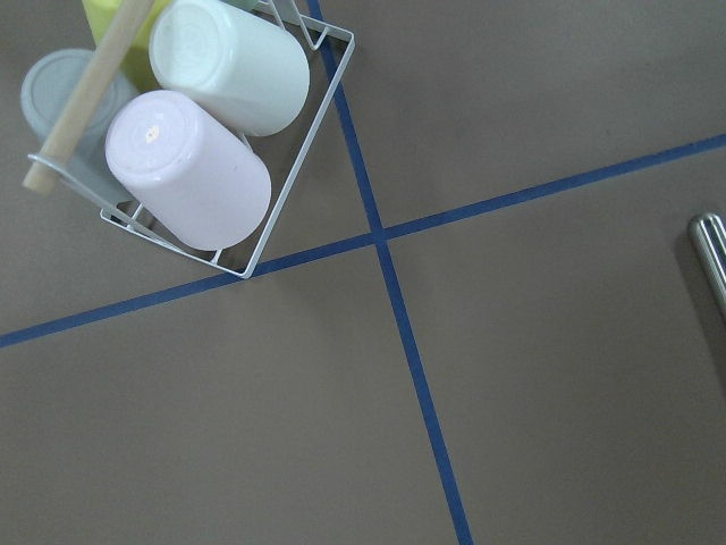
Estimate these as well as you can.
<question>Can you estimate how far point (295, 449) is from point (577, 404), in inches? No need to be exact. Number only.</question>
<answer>9</answer>
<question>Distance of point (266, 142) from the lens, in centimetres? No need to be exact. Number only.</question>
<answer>45</answer>
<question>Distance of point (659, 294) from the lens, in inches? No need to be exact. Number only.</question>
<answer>16</answer>
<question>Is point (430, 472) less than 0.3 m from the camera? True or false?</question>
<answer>False</answer>
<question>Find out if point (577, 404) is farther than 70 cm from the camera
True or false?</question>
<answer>False</answer>
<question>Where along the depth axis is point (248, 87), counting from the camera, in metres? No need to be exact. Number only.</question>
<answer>0.31</answer>
